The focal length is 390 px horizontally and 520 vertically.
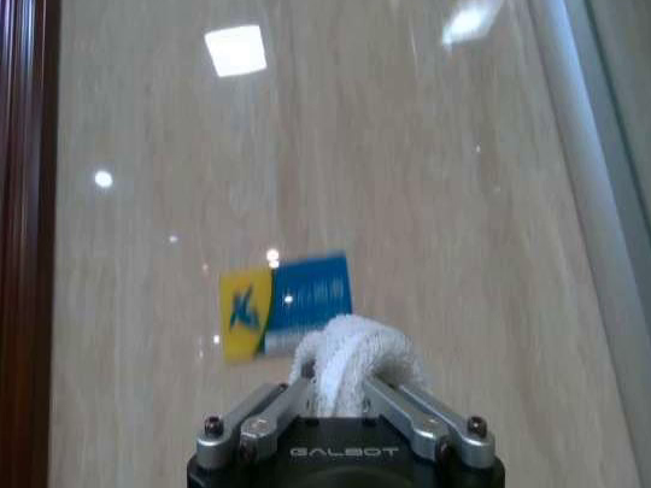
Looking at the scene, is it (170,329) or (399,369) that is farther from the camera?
(170,329)

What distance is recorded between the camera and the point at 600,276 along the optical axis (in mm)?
356

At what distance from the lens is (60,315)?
0.350m

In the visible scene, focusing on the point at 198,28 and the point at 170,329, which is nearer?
the point at 170,329

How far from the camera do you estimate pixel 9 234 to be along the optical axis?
1.152 ft

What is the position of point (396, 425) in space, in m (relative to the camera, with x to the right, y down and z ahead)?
(0.026, 0.050, 0.143)

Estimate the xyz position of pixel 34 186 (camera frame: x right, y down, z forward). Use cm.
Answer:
(-27.7, -4.1, 35.9)

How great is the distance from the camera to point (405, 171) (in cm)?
38.0

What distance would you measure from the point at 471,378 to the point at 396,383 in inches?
7.54

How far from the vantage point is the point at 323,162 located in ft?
1.249

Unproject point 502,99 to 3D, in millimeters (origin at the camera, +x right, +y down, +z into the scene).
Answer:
(177, -109, 395)

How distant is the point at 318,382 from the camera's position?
0.170 meters

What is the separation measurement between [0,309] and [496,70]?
50.3cm

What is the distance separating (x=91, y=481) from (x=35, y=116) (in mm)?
266

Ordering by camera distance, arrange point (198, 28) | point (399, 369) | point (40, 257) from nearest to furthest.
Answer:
point (399, 369) → point (40, 257) → point (198, 28)

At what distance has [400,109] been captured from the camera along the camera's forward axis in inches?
15.46

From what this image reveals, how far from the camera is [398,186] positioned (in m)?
0.376

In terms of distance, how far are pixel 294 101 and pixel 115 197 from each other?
19.0 cm

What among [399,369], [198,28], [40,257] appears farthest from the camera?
[198,28]

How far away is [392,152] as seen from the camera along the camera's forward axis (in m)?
0.384

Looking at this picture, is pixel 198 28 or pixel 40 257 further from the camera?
pixel 198 28

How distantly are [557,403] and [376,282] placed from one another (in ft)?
0.560

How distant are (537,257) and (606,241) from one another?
59mm
